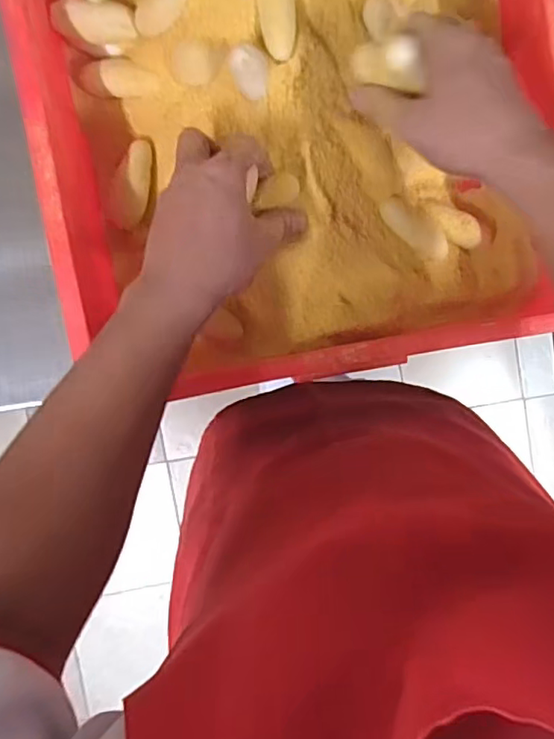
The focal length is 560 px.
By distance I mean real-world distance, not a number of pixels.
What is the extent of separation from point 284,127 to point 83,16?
182mm

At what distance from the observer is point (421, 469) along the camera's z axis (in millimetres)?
352

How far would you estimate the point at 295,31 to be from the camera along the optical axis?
426 millimetres

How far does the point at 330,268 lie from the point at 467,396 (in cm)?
107.4

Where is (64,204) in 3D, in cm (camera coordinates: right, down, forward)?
(-16.0, -12.6, 44.2)

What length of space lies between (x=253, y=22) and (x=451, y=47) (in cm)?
15.9

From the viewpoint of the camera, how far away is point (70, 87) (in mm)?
500

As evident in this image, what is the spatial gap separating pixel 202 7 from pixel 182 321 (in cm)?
25.0

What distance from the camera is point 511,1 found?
0.474m

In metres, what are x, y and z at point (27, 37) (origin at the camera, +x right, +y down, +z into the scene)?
(-0.184, -0.246, 0.431)

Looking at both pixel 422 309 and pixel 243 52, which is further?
pixel 422 309

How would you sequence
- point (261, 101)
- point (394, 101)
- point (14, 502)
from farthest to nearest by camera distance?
point (261, 101) → point (394, 101) → point (14, 502)

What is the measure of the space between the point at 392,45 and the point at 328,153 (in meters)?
0.106

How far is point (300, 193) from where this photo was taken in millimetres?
459

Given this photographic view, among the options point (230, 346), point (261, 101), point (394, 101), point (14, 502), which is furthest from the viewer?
point (230, 346)

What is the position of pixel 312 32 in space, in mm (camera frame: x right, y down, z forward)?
(29, -265, 439)

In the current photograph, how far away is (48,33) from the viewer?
1.539ft

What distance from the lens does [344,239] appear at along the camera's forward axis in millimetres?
466

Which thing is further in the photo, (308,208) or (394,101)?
(308,208)

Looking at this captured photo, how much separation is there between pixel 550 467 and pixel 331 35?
4.207 feet

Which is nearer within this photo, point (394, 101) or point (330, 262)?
point (394, 101)

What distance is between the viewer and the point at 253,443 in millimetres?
547

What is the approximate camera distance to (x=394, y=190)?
49.1 centimetres
